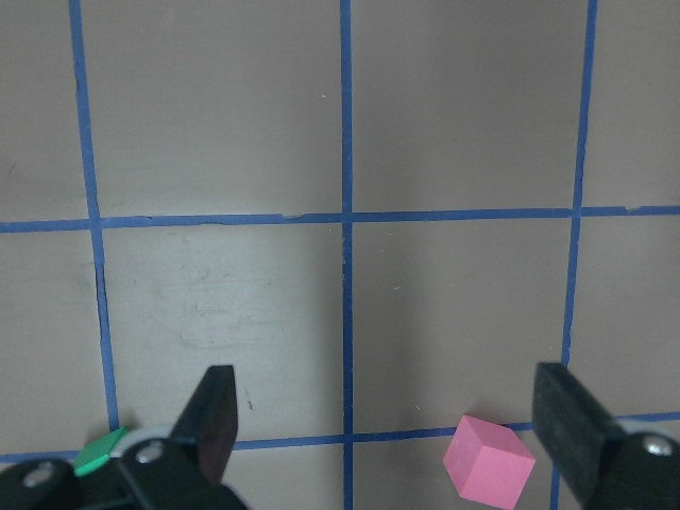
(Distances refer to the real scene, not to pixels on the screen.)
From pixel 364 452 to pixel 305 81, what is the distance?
1.257 feet

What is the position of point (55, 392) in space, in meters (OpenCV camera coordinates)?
(-0.282, 0.134, 0.483)

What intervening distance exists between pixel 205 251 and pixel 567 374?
0.401 m

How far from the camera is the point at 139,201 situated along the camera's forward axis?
0.463 m

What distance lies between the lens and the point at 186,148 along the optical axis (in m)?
0.460

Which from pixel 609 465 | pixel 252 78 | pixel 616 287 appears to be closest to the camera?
pixel 609 465

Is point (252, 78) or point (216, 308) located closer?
point (252, 78)

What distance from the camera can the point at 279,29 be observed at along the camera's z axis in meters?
0.452

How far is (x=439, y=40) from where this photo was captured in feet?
1.531

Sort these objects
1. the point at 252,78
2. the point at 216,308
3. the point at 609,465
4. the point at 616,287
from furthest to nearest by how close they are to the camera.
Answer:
the point at 616,287
the point at 216,308
the point at 252,78
the point at 609,465

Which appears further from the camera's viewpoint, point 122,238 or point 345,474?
point 345,474

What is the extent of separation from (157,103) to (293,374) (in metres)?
0.292

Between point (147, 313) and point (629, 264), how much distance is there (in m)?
0.499

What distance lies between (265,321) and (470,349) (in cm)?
21.6

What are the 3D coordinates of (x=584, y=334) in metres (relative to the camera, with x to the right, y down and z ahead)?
(0.260, 0.083, 0.530)

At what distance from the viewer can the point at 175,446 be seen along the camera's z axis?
0.096 metres

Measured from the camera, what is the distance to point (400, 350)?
1.682 ft

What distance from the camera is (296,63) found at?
1.502 ft

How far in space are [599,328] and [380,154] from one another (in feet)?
0.993

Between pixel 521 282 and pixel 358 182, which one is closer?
pixel 358 182

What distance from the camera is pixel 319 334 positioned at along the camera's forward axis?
0.501 metres

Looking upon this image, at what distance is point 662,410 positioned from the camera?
555 mm

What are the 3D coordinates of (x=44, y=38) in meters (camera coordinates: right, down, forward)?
(-0.264, -0.193, 0.434)
